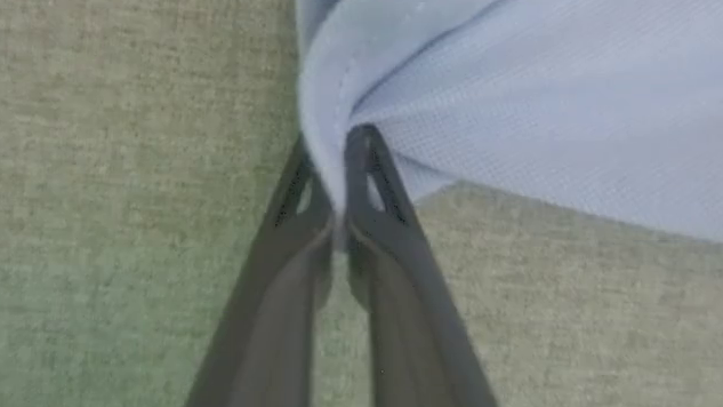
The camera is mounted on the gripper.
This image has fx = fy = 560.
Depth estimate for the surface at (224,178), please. 4 inches
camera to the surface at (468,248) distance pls 4 inches
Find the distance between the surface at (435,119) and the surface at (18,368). 3 inches
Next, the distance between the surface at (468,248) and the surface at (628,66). 2 inches
